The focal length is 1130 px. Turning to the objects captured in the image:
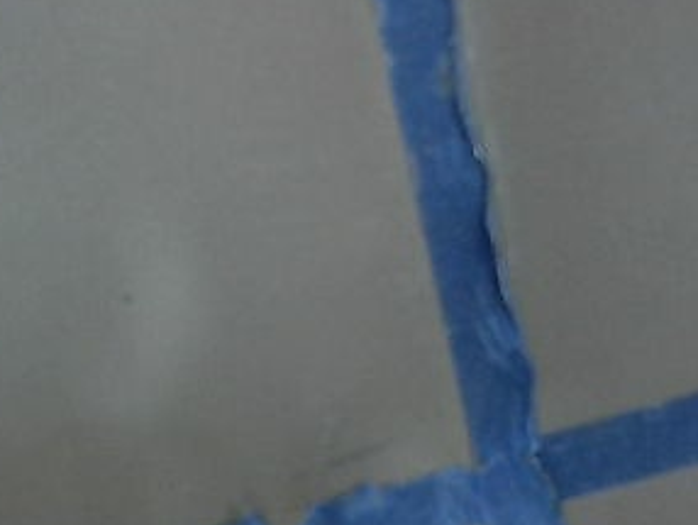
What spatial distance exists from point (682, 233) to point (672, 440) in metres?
0.028

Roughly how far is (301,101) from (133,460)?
5.0 cm

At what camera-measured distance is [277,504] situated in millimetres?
146

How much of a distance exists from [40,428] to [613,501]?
0.249 feet

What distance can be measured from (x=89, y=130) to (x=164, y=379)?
0.032 metres

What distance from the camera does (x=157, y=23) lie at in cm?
13.2

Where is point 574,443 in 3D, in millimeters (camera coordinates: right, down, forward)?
(30, 24, 149)

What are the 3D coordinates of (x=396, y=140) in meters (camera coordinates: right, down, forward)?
(0.006, -0.015, 0.138)

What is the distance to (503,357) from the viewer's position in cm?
14.5

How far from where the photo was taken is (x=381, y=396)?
144 millimetres

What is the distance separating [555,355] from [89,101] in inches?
2.60

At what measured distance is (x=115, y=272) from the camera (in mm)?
137

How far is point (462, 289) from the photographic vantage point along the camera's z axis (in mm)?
143

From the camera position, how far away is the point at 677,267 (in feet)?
0.479

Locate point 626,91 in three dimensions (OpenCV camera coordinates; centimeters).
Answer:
(3.3, -2.0, 14.0)

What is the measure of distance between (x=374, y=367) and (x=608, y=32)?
4.9cm

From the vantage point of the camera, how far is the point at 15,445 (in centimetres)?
14.0

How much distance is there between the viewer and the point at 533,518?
0.151 metres
